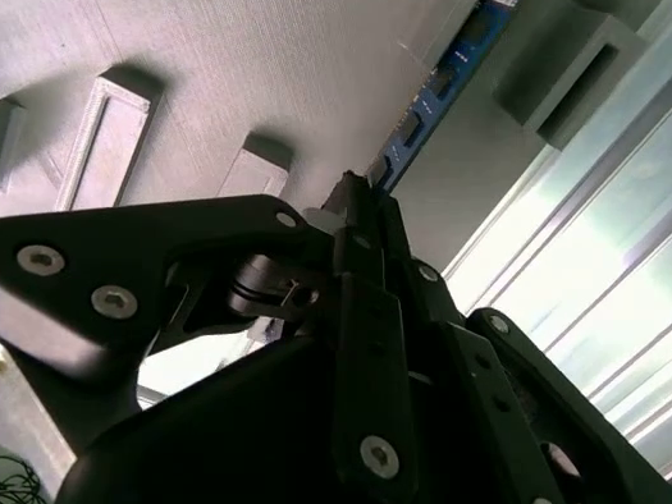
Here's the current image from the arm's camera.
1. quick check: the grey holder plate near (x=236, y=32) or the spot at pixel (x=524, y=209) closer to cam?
the grey holder plate near (x=236, y=32)
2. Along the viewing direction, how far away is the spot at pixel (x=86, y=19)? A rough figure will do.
around 15 cm
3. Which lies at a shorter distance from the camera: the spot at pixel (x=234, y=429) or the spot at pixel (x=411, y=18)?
the spot at pixel (x=234, y=429)
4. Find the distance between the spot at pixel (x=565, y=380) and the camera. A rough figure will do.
around 11 cm
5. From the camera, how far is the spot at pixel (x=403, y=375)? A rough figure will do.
around 8 cm
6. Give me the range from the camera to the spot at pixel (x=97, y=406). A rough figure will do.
around 7 cm
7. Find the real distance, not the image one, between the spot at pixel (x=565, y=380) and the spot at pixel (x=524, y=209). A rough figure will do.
around 9 cm
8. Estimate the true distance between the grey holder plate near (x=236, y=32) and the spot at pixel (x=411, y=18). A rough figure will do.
around 5 cm
